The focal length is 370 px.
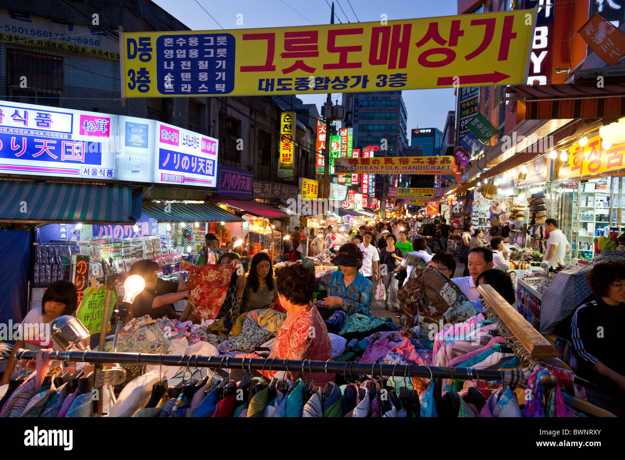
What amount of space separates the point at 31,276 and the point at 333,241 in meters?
11.5

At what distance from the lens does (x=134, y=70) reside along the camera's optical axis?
216 inches

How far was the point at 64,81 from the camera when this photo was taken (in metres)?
10.1

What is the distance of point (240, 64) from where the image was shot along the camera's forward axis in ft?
17.3

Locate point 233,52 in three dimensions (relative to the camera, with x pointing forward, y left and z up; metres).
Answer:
(5.30, 1.13, 2.56)

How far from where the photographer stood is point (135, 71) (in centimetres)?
550

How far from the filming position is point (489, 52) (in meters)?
4.65

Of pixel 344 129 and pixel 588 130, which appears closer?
pixel 588 130

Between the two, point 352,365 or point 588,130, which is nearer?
point 352,365

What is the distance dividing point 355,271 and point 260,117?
17.3m

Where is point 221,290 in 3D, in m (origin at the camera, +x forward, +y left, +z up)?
(5.60, 1.39, -0.92)

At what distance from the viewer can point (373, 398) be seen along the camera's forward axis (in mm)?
1955

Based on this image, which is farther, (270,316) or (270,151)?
(270,151)

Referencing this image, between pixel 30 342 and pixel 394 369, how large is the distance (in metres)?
3.48

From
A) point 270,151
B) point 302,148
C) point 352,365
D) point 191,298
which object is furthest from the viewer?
point 302,148

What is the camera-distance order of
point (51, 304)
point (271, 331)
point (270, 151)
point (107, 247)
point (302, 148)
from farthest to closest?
1. point (302, 148)
2. point (270, 151)
3. point (107, 247)
4. point (271, 331)
5. point (51, 304)

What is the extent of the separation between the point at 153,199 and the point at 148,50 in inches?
270

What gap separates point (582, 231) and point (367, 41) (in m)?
7.74

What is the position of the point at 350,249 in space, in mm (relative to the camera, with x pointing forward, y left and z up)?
(5488, -570, -297)

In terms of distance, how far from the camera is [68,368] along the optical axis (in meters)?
2.45

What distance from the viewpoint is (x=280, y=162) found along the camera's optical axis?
21.1 metres

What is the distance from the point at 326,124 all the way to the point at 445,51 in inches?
744

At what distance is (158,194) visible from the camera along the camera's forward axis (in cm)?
1200
